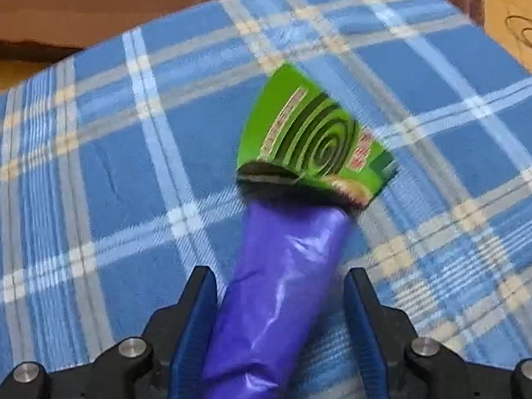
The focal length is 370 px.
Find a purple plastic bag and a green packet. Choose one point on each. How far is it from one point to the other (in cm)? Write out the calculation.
Purple plastic bag: at (274, 301), depth ≈ 10.6 cm
Green packet: at (300, 139), depth ≈ 15.1 cm
Gap across the image ≈ 5.3 cm
Depth gap = 15.1 − 10.6 = 4.5 cm
Distance = √(gap across the image² + depth gap²) = √(5.3² + 4.5²) = 7.0 cm
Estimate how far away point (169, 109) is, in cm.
17.5
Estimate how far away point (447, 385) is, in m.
0.063
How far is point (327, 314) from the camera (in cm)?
12.3
